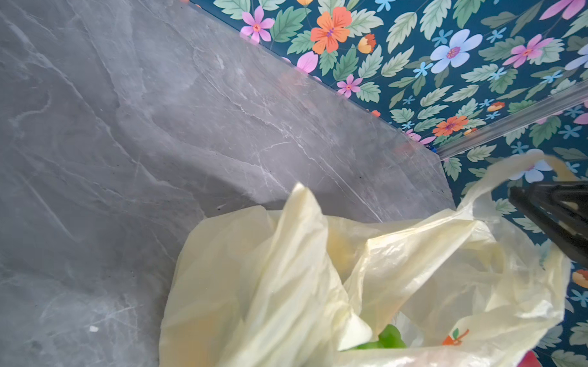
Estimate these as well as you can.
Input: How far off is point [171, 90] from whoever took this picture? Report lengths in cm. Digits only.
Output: 26.4
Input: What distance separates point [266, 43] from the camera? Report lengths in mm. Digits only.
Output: 417
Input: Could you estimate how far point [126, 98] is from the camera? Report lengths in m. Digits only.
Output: 0.229
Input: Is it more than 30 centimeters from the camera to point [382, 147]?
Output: yes
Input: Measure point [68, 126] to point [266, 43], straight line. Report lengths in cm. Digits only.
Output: 34.2
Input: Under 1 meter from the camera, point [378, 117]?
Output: yes
